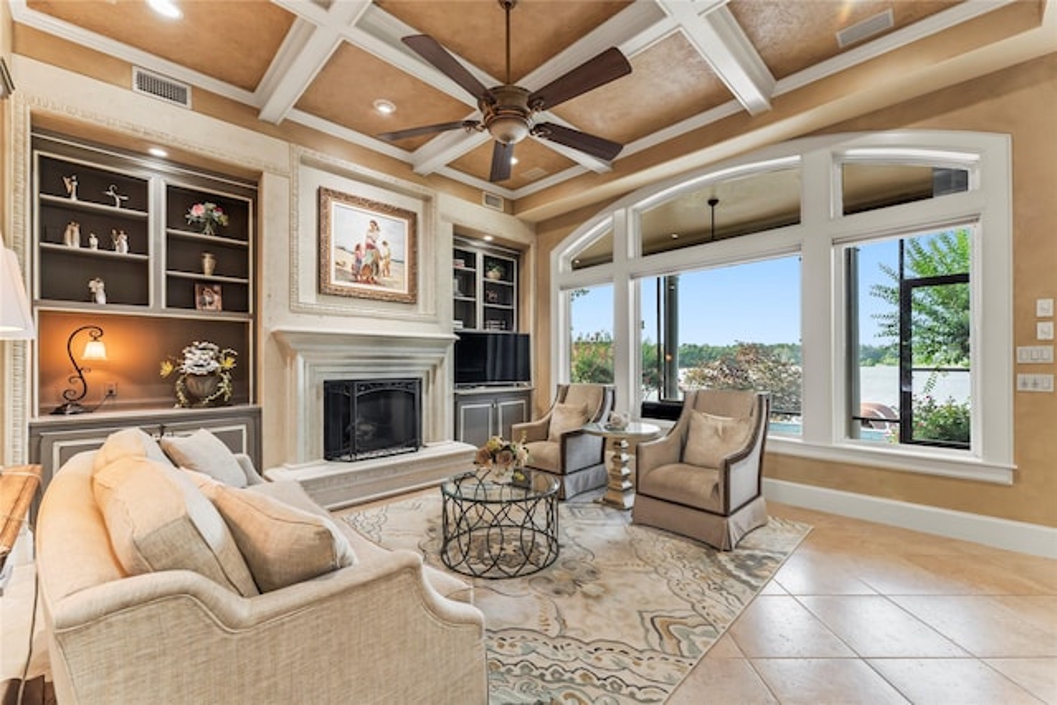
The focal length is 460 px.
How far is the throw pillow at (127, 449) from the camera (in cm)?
178.7
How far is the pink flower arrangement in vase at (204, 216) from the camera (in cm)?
399.6
